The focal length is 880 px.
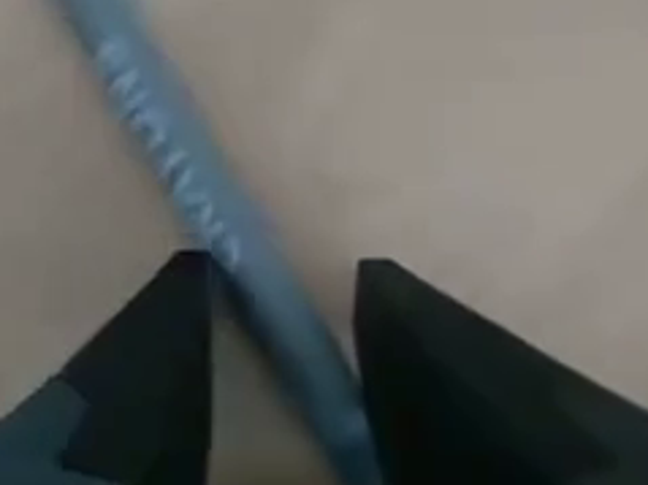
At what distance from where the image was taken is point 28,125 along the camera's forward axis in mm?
95

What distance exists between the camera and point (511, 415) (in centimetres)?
7.0

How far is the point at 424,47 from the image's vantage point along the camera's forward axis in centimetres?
10.4

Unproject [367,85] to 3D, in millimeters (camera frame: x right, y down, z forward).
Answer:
(5, -18, 102)

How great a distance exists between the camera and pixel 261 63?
9.9 centimetres

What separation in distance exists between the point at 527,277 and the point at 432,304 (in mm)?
17

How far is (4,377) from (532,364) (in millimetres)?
56

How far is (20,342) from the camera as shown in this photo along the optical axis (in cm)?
9.6

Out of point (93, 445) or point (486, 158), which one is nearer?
point (93, 445)

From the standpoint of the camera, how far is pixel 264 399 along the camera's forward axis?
0.328 ft

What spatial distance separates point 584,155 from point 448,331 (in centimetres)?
3.5

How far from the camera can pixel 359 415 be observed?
10.0cm

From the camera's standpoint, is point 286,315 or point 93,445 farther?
point 286,315

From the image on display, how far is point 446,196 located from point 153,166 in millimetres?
34

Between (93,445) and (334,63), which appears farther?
(334,63)

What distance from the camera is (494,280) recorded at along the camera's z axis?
0.345 feet

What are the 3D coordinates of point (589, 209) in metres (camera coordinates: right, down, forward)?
(0.031, -0.004, 0.109)

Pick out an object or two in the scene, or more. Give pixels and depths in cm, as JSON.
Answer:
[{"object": "grey pen", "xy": [134, 77], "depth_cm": 9.5}, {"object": "barrel", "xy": [253, 299], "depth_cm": 9.7}]
